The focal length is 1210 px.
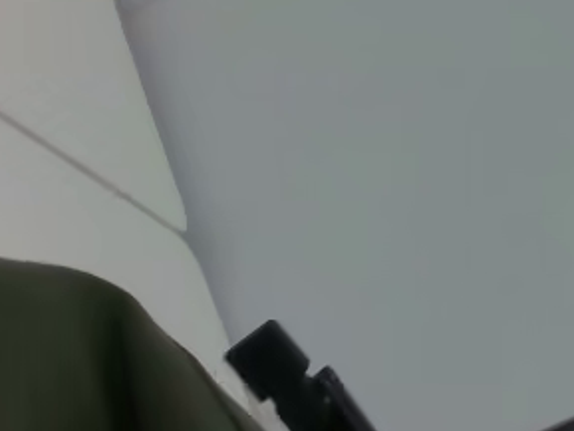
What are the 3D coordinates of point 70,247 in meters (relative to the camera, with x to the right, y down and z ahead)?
(-0.094, 0.014, 0.534)

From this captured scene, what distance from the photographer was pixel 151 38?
30.56 inches

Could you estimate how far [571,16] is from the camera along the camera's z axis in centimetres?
69.8

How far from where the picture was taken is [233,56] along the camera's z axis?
2.483ft

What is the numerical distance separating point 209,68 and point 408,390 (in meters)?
0.24

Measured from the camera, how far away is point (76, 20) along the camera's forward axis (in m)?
0.69

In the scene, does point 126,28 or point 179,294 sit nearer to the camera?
point 179,294

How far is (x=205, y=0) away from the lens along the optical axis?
77.1cm

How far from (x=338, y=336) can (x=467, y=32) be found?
0.20 metres

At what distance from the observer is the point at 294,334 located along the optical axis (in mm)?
703

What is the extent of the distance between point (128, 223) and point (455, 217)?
0.19 meters

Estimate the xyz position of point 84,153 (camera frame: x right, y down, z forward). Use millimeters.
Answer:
(-99, -31, 603)

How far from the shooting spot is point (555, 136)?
68.5 centimetres

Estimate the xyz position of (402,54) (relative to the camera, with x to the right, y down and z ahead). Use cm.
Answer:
(6.9, -9.7, 72.4)

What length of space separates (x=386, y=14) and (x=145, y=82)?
0.16 meters

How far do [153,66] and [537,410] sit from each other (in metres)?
0.32

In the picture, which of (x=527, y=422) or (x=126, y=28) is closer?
(x=527, y=422)

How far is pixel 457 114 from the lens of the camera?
70.5cm

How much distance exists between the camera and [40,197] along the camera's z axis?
0.52m

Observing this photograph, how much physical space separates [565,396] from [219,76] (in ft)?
0.94
